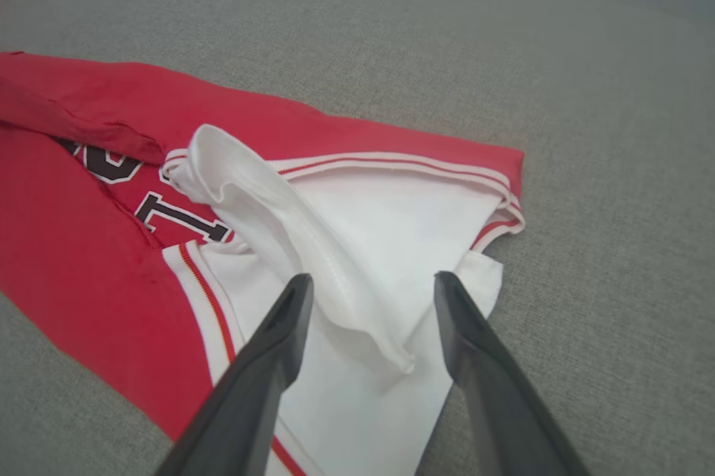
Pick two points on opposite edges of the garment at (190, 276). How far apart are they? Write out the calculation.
True size ≈ 17.3 cm
Edge pixels: (156, 422), (234, 90)
Apparent size = √((234 − 156)² + (422 − 90)²) = 341 px
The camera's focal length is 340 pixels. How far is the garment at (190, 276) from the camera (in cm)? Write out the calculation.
Depth = focal length × true size / apparent size = 340 × 17.3 / 341 = 17.2 cm
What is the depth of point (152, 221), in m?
0.179
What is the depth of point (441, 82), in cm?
20.6
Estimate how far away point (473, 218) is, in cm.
14.5
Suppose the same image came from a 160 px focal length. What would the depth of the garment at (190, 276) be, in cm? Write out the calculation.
Depth = focal length × true size / apparent size = 160 × 17.3 / 341 = 8.1 cm
